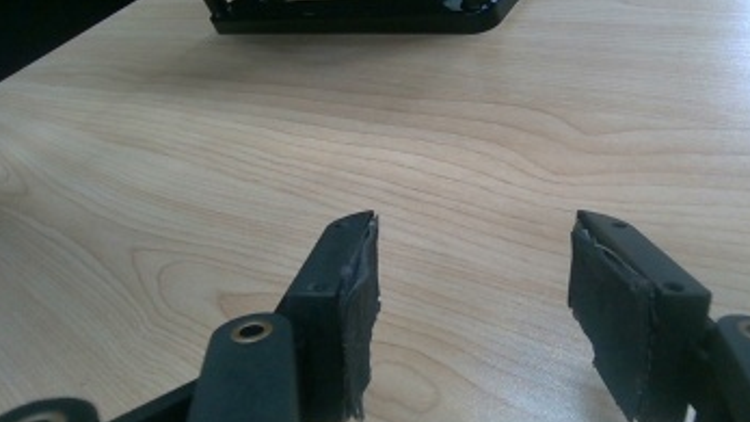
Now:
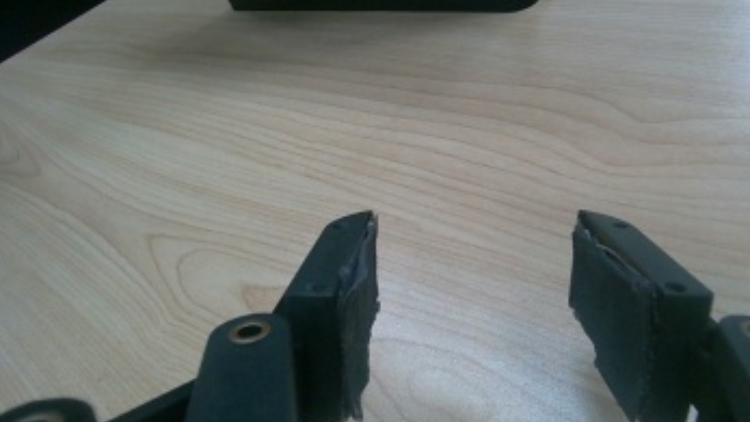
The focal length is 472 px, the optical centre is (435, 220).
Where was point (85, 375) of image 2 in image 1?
[69, 380]
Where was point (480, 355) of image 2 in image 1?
[431, 350]
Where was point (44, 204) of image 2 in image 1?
[32, 222]
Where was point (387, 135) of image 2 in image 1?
[357, 150]
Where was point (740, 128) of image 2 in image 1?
[673, 139]
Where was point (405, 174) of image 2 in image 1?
[371, 186]
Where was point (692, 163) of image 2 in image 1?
[629, 171]
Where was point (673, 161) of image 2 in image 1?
[612, 170]
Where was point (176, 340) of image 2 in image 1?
[155, 346]
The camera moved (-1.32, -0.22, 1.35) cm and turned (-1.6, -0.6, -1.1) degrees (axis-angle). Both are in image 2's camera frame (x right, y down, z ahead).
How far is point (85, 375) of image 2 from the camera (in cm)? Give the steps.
In image 1: (69, 380)
Lens distortion: small
Without the rotation = (69, 380) rotated by (1.6, 0.6, 1.1) degrees = (77, 357)
Shift in y = 357 - 375 = -18 px
Pixels from centre = 357 - 220 = 137 px
Depth = (focal length * move down - pixels from centre * move ahead) / shift = (472 * (-0.22) - 137 * 1.35) / (-18) = (-103.84 - 184.95) / (-18) = -288.79 / (-18) = 16.0 cm
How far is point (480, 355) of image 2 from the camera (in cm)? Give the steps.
In image 1: (431, 350)
Lens distortion: small
Without the rotation = (431, 350) rotated by (1.6, 0.6, 1.1) degrees = (434, 336)
Shift in x = 434 - 480 = -46 px
Pixels from centre = 434 - 435 = -1 px
Depth = (focal length * move right - pixels from centre * move ahead) / shift = (472 * (-1.32) - (-1) * 1.35) / (-46) = (-623.04 - (-1.35)) / (-46) = -621.69 / (-46) = 13.5 cm
